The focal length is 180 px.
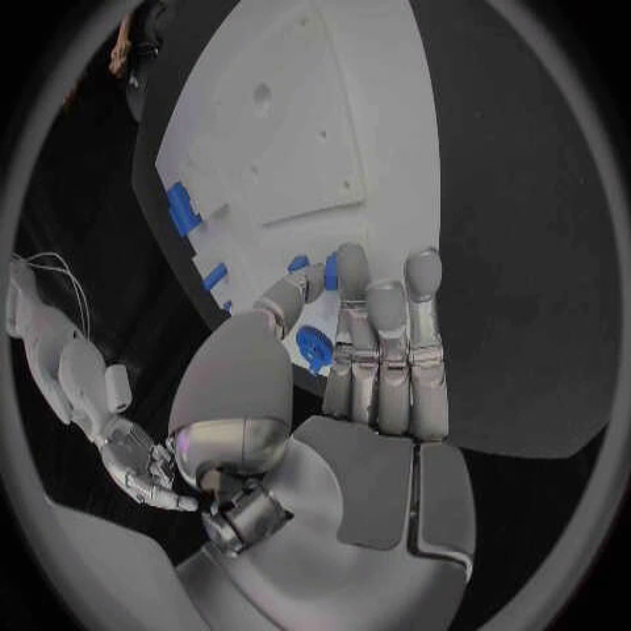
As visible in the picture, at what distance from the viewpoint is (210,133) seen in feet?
0.41

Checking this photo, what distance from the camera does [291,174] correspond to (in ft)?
0.40

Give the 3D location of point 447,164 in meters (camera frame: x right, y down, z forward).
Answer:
(0.080, -0.074, 0.078)

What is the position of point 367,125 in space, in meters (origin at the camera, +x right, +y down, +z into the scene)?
(0.030, -0.093, 0.084)

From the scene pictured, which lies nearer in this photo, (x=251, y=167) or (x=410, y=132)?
(x=410, y=132)

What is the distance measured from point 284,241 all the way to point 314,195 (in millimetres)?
56

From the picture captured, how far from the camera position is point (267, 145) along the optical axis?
0.373ft

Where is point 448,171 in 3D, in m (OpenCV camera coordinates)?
(0.082, -0.072, 0.080)

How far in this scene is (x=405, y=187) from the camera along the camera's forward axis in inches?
3.76

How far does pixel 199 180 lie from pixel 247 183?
8.7 centimetres

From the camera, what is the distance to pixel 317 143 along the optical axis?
0.10 meters

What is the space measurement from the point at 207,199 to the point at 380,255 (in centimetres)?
19.9

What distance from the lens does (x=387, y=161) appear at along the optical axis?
92 mm

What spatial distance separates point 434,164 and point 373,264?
75 millimetres

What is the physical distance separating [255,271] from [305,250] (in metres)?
0.09

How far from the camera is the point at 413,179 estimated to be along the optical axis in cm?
9.1

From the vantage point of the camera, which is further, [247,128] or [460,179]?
[247,128]

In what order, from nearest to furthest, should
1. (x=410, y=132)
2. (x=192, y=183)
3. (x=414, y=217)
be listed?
(x=410, y=132) → (x=414, y=217) → (x=192, y=183)

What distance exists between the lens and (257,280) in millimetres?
226

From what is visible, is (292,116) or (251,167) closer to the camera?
(292,116)

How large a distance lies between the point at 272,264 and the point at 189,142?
6.43 inches

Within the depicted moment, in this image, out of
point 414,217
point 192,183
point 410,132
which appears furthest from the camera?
point 192,183

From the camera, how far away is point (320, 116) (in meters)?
0.09
